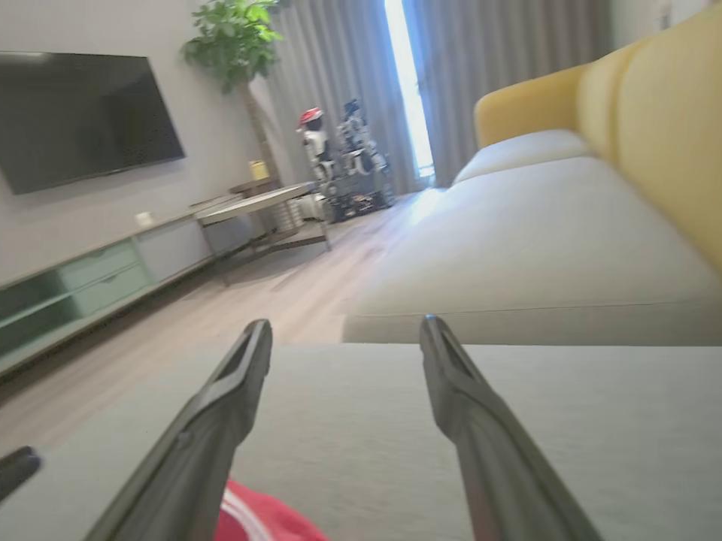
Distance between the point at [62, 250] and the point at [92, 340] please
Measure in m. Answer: 0.56 metres
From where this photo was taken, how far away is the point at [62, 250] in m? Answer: 2.06 metres
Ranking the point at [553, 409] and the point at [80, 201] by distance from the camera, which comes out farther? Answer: The point at [80, 201]
